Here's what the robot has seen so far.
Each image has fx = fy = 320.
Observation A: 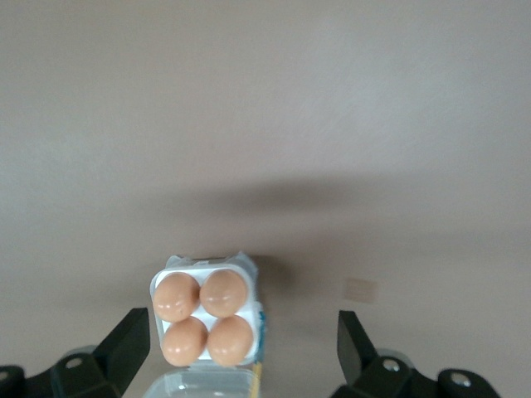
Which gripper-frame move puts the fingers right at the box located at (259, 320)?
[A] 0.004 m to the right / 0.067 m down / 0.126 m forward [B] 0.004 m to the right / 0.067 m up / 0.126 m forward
[A]
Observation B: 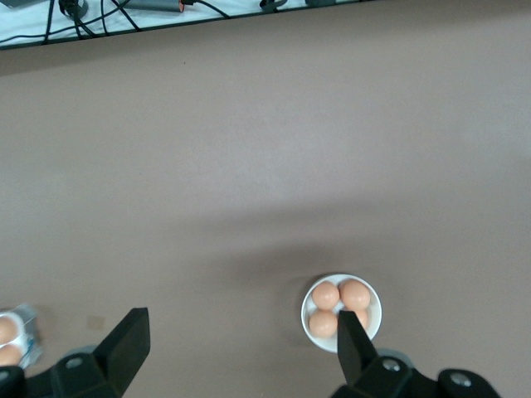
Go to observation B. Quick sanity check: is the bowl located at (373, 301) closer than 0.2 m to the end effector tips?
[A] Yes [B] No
[B]
